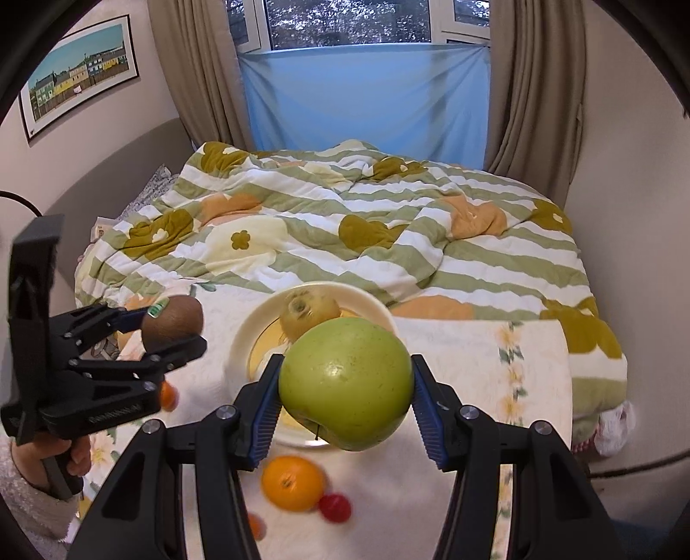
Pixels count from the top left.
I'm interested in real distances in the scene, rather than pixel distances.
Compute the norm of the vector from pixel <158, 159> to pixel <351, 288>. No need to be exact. approx. 60 inches
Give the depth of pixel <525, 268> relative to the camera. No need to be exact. approx. 24 inches
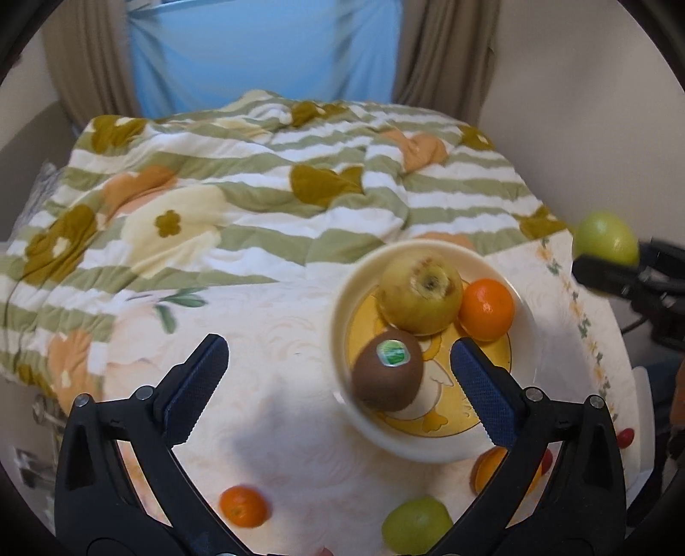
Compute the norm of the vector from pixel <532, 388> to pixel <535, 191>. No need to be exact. approx. 43 inches
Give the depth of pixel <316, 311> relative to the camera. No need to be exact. approx. 9 inches
